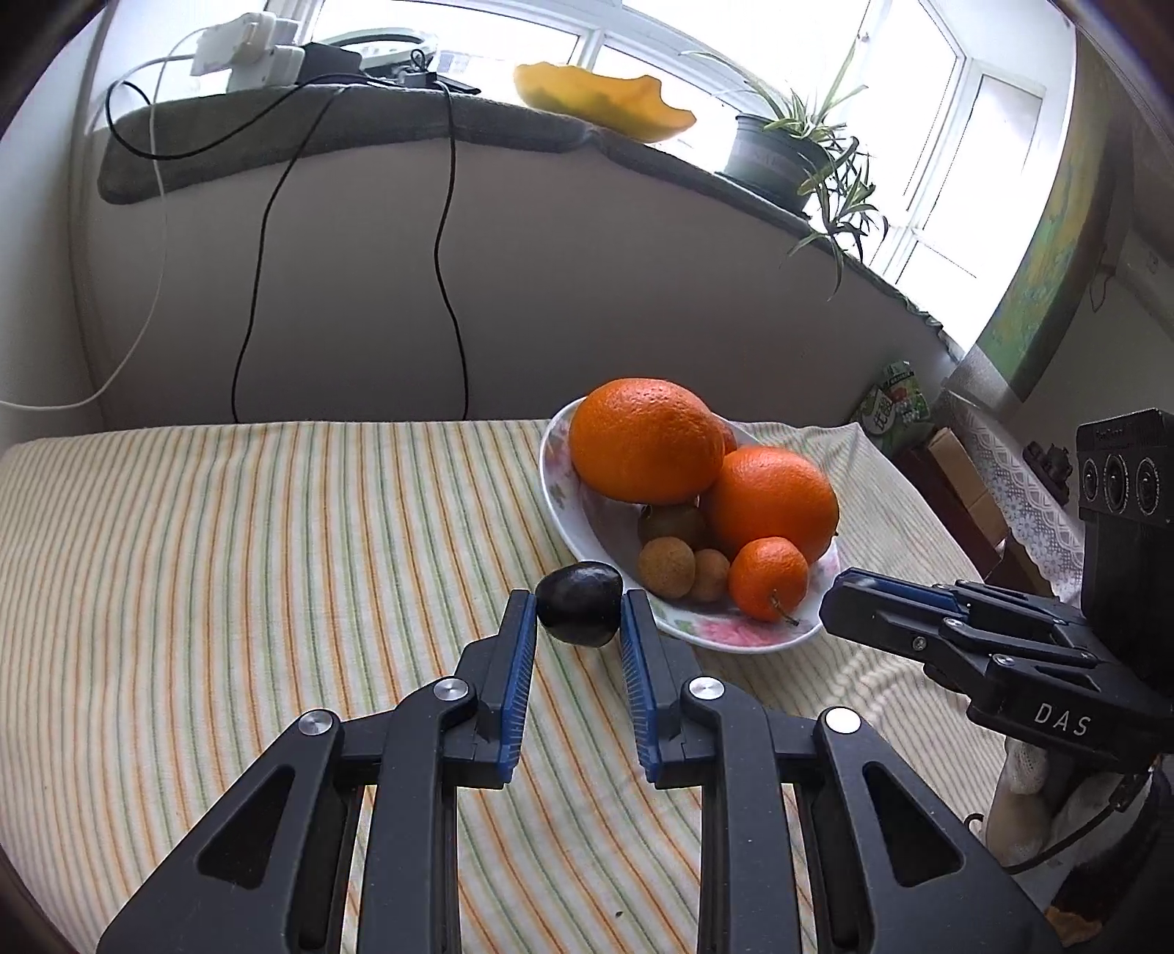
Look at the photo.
To grasp the dark round fruit located at (x=580, y=594), the gripper must open about 2.2 centimeters.
The range from the camera to the white flowered bowl is 20.6 centimeters.
The Euclidean distance from the striped cloth located at (x=197, y=588) to the potted plant located at (x=792, y=157) measures 66.6 centimeters.
